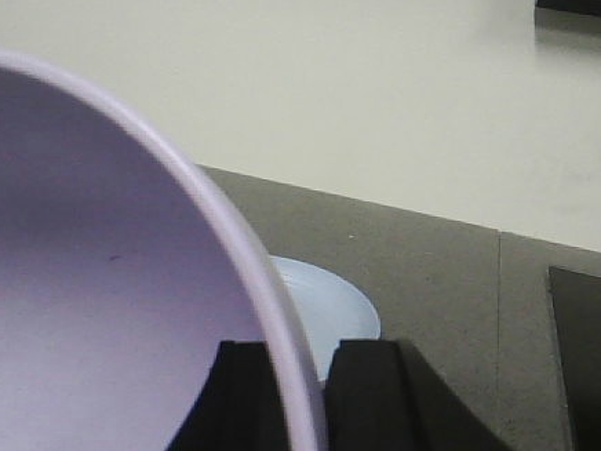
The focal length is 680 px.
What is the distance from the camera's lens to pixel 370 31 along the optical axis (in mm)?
933

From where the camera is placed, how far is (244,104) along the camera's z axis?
40.16 inches

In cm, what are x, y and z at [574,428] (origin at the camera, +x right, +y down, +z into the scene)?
(22.8, 16.9, 57.5)

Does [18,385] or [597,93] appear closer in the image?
[18,385]

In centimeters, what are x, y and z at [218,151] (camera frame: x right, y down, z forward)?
(-12.7, -11.5, 105.7)

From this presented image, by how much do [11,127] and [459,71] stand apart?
2.801 feet

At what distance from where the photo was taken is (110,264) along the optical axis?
15.3 centimetres

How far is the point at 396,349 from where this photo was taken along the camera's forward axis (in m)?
0.11

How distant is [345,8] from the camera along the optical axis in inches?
36.70

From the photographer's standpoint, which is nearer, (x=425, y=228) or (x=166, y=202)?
(x=166, y=202)

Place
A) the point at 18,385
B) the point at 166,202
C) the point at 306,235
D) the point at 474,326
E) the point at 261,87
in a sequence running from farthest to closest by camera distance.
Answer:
the point at 261,87 → the point at 306,235 → the point at 474,326 → the point at 18,385 → the point at 166,202

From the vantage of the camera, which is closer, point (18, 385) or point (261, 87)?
point (18, 385)

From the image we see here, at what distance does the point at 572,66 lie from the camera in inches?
34.49

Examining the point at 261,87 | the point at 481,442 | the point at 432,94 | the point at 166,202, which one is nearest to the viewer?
the point at 481,442

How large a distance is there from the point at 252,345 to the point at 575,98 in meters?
0.88

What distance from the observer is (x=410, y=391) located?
100 mm

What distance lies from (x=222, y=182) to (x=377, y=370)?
0.90 metres

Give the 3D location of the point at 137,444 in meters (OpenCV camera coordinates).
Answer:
(-0.036, 0.049, 0.155)

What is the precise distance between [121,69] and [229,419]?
1035 mm

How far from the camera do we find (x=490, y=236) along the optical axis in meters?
0.94

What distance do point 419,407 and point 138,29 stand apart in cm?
102.0

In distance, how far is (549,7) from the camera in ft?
2.63
